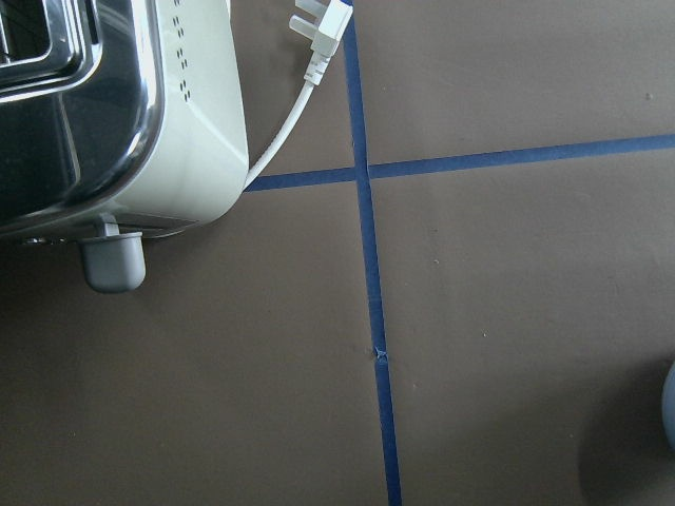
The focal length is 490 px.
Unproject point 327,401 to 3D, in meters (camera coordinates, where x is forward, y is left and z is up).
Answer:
(0.358, 0.008, -0.106)

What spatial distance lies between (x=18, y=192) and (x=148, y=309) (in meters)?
0.202

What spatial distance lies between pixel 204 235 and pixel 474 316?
203mm

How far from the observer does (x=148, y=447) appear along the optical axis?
0.364 m

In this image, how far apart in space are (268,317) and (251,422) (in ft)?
0.257

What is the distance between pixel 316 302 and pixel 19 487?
266 millimetres

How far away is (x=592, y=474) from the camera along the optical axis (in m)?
0.356

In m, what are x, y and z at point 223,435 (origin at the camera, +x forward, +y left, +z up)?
(0.362, 0.085, -0.133)

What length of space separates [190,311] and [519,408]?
9.80 inches

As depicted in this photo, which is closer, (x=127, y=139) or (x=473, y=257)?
(x=127, y=139)

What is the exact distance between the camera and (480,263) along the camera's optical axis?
1.150 ft

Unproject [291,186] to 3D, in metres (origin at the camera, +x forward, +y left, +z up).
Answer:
(0.352, 0.033, 0.050)

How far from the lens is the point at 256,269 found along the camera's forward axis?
35.5 centimetres

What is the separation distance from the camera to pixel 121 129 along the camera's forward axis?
170mm

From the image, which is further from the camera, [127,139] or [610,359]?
[610,359]

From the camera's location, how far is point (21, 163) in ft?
0.550

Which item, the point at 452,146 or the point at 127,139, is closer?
the point at 127,139

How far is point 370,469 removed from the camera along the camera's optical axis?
0.360m

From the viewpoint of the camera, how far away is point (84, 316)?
361 mm

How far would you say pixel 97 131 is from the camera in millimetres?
169

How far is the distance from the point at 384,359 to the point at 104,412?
8.29 inches
